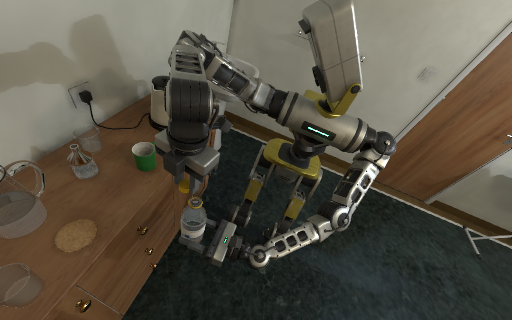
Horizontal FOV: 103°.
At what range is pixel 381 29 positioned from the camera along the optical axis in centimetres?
155.7

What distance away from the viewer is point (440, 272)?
1833 mm

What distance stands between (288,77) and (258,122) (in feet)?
2.098

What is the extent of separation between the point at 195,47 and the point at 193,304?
1.375 metres

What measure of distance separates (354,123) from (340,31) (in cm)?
29.8

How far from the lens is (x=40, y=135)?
2.383ft

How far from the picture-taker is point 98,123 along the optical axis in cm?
93.9

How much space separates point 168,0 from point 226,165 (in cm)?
131.7

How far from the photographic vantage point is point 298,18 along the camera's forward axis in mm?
1669

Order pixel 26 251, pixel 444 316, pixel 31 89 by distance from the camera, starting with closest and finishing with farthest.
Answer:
pixel 26 251, pixel 31 89, pixel 444 316

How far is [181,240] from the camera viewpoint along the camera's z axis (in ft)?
1.787

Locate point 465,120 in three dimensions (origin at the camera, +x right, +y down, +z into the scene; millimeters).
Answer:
(1833, -346, 1776)

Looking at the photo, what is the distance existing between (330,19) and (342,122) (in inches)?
12.27

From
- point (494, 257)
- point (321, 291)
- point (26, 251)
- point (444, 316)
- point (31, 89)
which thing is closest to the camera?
point (26, 251)

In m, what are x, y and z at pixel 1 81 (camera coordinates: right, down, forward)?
(-0.719, -0.222, 0.573)

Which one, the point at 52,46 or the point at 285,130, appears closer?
the point at 52,46

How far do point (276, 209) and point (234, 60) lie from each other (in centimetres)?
135.5

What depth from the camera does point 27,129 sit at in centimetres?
68.1

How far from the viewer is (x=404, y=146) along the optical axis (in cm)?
208.8

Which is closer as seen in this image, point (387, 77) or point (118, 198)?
point (118, 198)

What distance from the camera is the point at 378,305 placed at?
149.5 cm

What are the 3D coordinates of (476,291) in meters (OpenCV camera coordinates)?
(1.954, 1.165, 1.799)

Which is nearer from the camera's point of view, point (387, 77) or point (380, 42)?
point (380, 42)
